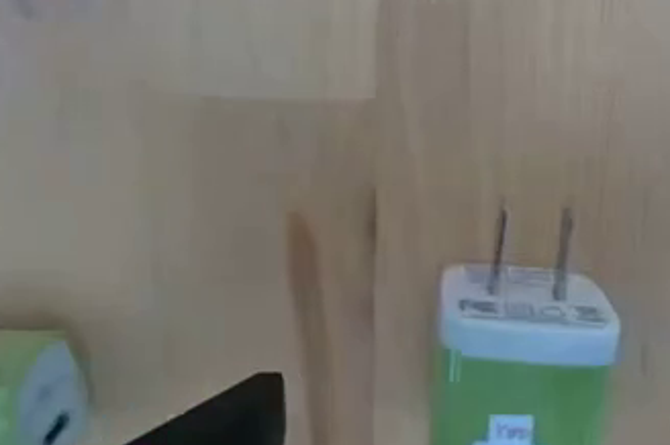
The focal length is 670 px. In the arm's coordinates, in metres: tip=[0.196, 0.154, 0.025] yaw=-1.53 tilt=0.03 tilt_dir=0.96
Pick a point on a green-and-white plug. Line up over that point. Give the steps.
Green-and-white plug: at (521, 405)
Going straight down, the gripper lands at: (487, 379)
Gap right in the picture ≈ 0.007 m
Gap up in the picture ≈ -0.005 m
Picture right, in the arm's axes = (cos(yaw), sin(yaw)) = (cos(-1.53), sin(-1.53)) = (0.041, -0.999)
Picture up, in the arm's axes = (-sin(yaw), cos(yaw)) = (0.999, 0.041)
Move = gap right * picture right + gap up * picture up = 0.007 * (0.041, -0.999) + (-0.005) * (0.999, 0.041) = (-0.005, -0.007) m
Goal = tip + move = (0.196, 0.154) + (-0.005, -0.007) = (0.191, 0.147) m
Length of the move = sqrt((-0.005)^2 + (-0.007)^2) = 0.009 m
Lined up before the move (within 0.02 m)? 0.009 < 0.02, so yes
